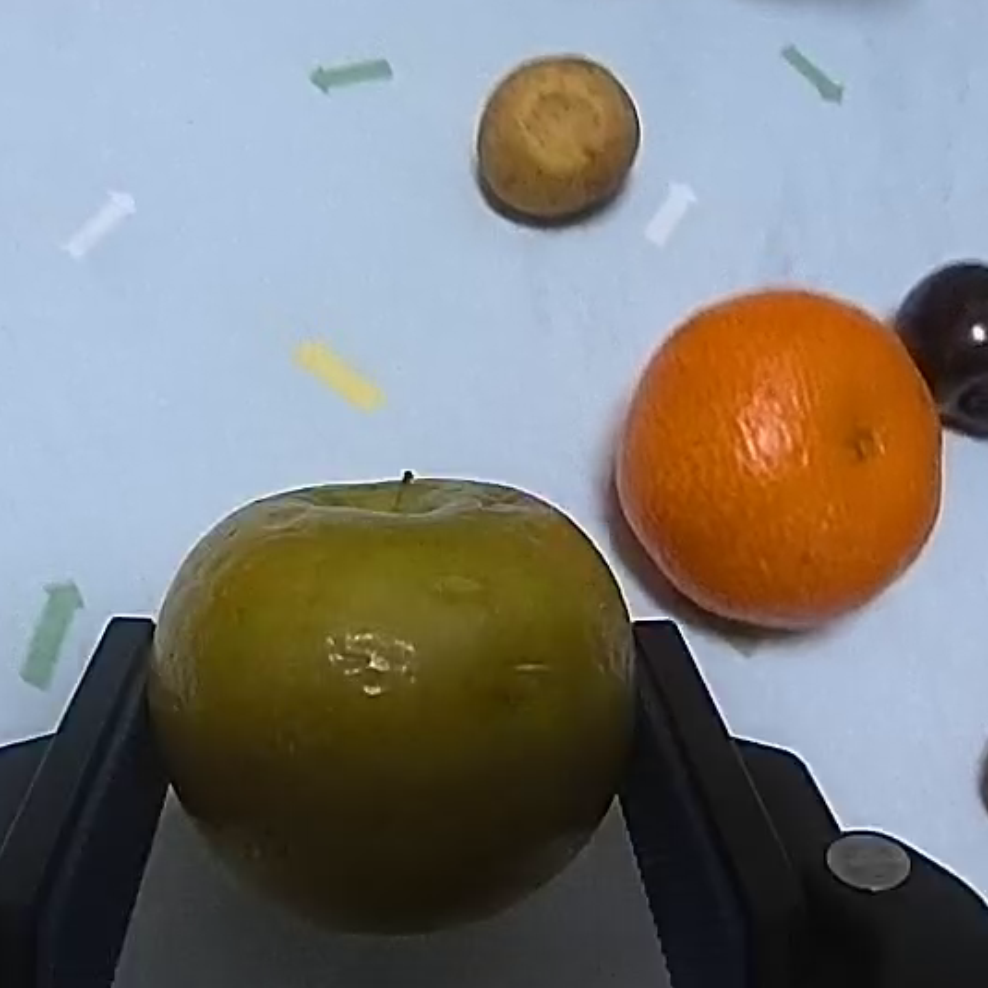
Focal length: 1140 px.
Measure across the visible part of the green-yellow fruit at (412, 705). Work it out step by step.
True size ≈ 4.3 cm
Opposite edges: (150, 705), (632, 705)
Size in the image = 632 - 150 = 482 px
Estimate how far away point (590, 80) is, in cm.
17.9
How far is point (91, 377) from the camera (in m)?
0.174
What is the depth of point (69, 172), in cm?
19.2
